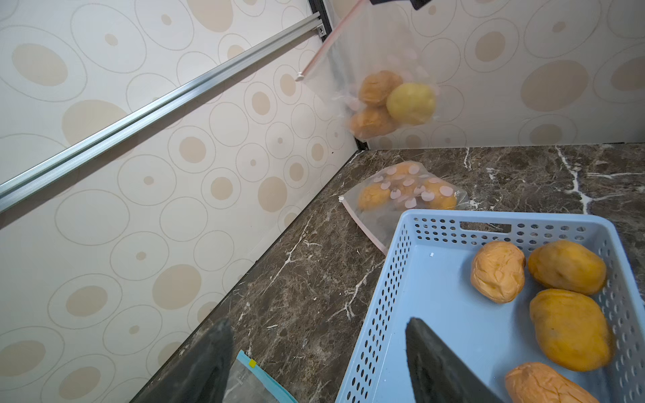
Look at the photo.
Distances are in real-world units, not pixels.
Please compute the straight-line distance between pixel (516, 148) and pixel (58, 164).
0.922 m.
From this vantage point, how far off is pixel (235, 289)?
0.606 m.
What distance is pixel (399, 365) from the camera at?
0.330 m.
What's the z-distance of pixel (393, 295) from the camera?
0.378 m.
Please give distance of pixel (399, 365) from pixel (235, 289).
0.441 m.
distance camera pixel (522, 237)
0.343 m.
